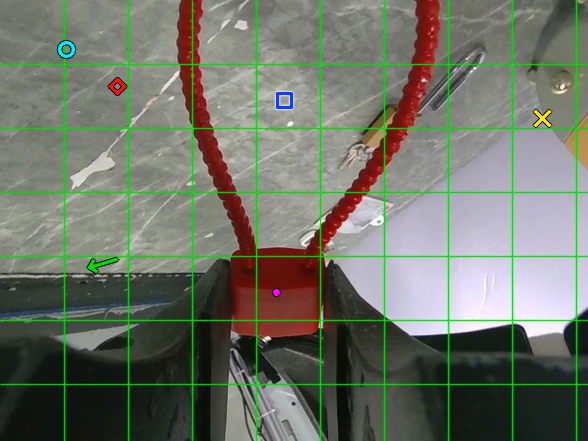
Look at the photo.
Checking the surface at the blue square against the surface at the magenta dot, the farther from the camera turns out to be the surface at the blue square.
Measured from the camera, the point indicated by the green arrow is 358 mm away.
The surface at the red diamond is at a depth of 216 mm.
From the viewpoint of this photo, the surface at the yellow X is 713 mm away.
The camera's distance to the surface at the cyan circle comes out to 186 mm.
